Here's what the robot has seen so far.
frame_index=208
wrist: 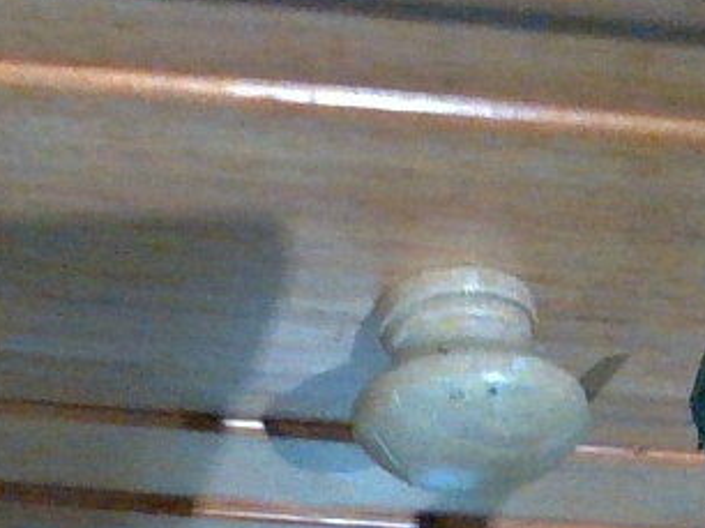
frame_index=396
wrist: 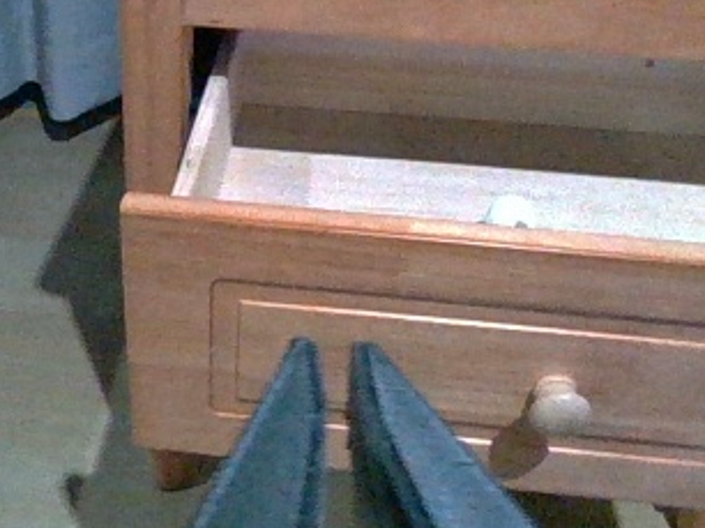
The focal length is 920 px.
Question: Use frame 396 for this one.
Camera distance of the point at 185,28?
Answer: 500 millimetres, roughly.

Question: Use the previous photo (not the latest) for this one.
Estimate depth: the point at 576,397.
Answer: About 96 millimetres from the camera.

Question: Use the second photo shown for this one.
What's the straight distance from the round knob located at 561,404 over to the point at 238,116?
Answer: That's roughly 330 millimetres.

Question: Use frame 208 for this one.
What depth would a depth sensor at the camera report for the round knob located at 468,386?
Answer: The round knob located at 468,386 sits about 92 millimetres away.

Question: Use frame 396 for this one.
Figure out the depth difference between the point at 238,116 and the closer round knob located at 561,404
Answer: The point at 238,116 is 236 millimetres farther back.

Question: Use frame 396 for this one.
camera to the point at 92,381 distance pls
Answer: Somewhere near 795 millimetres.

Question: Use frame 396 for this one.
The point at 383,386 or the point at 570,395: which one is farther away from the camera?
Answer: The point at 570,395, it's more distant.

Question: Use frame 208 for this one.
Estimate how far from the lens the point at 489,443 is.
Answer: Depth: 97 millimetres.

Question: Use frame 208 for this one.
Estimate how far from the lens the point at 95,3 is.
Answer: I'd say 72 millimetres.

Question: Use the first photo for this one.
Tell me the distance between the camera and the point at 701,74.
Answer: Estimated at 81 millimetres.

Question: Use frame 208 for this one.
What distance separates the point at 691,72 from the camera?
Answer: That's 80 millimetres.

